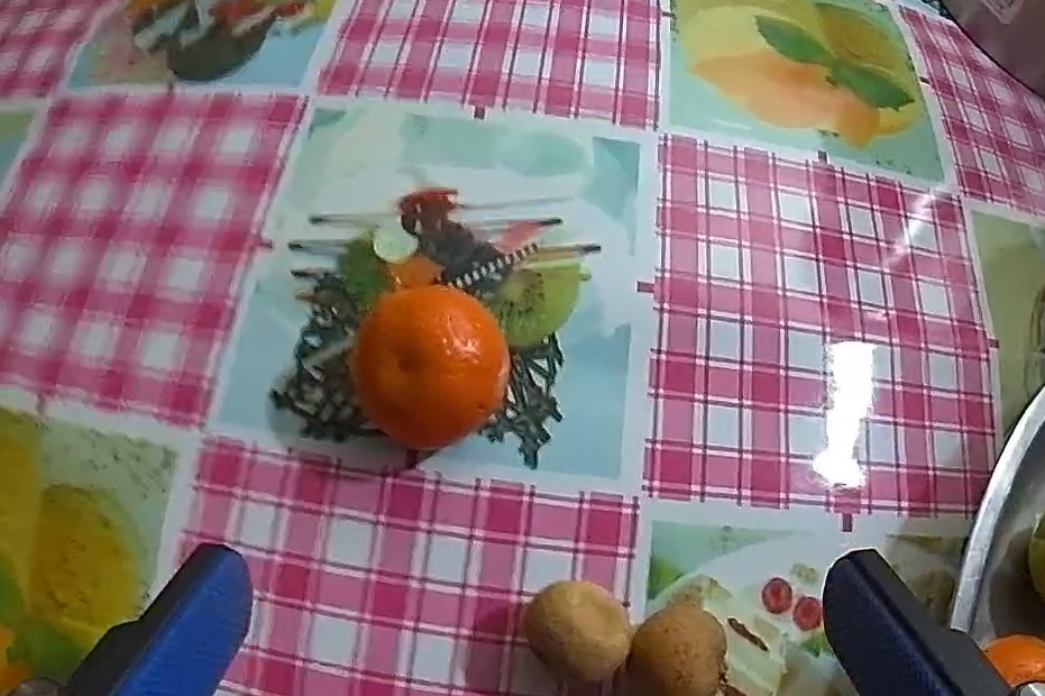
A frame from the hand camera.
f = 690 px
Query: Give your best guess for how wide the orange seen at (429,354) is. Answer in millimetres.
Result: Around 38mm
